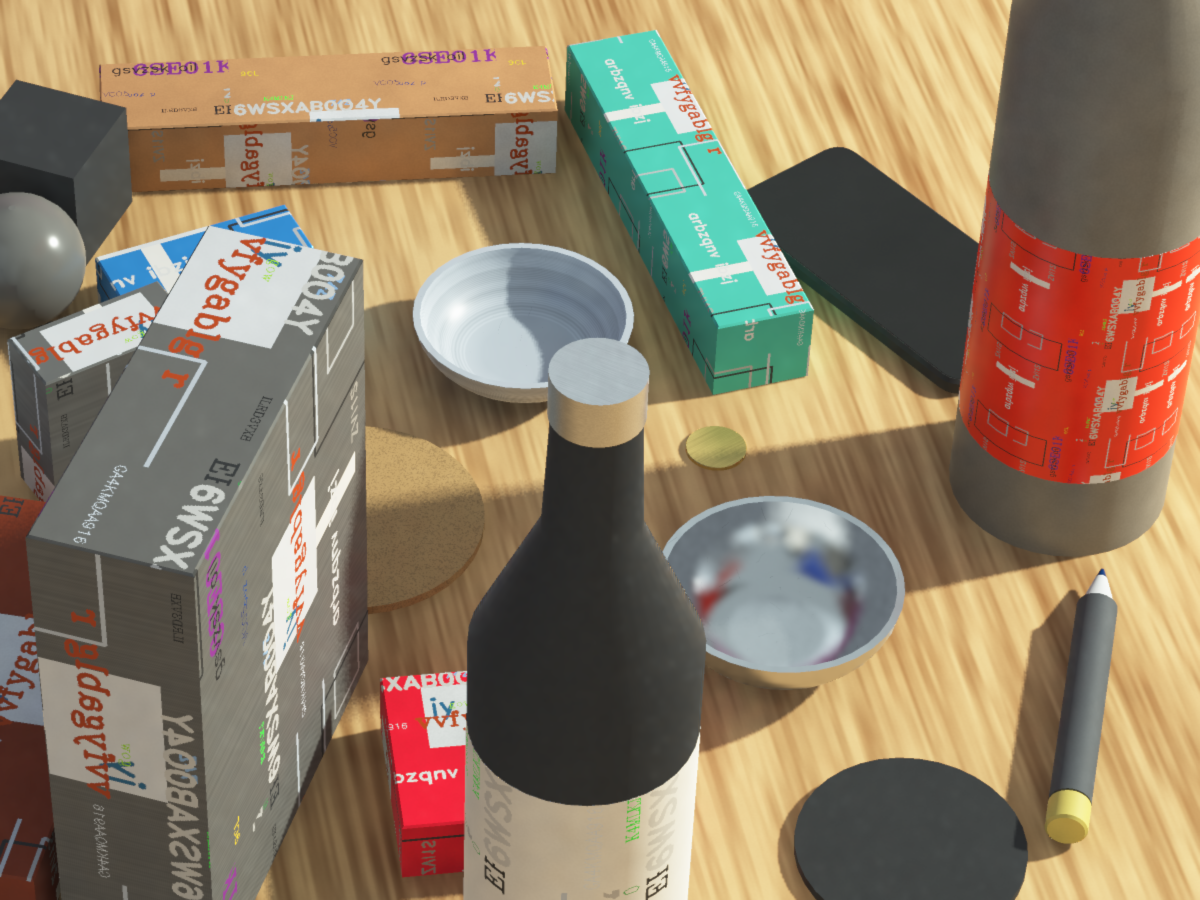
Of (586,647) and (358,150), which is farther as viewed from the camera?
(358,150)

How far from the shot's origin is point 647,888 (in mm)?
1230

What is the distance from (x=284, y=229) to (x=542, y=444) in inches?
5.95

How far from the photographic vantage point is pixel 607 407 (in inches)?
43.53

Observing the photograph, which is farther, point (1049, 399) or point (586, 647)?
point (1049, 399)

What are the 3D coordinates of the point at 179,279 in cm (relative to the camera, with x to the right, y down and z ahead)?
(-14.4, -5.9, 129.0)

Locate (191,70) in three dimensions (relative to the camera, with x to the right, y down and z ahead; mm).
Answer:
(-179, -166, 1647)

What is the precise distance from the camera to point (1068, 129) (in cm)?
135.7

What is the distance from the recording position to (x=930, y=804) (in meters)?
1.391

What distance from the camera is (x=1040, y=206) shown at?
138.6cm

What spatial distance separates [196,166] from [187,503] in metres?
0.449

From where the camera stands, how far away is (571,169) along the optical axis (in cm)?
166.3

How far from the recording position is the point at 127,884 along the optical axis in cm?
130.2

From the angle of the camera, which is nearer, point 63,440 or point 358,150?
point 63,440

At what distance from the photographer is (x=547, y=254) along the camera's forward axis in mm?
1584

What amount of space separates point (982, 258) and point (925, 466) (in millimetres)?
123

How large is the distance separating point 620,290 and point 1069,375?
0.722 feet
